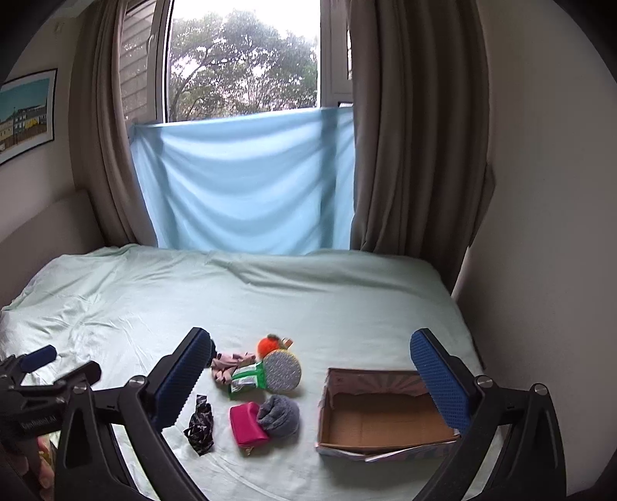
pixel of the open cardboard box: column 386, row 416
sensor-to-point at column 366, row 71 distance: 56 cm.
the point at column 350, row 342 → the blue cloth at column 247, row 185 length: 78 cm.
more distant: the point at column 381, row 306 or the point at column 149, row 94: The point at column 149, row 94.
